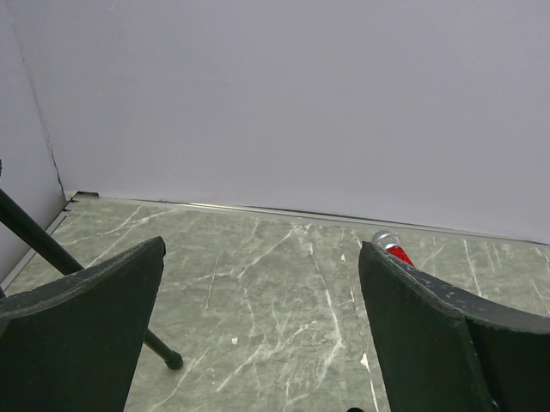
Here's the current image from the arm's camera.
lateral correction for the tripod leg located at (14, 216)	left
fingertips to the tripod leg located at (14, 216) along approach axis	0.043 m
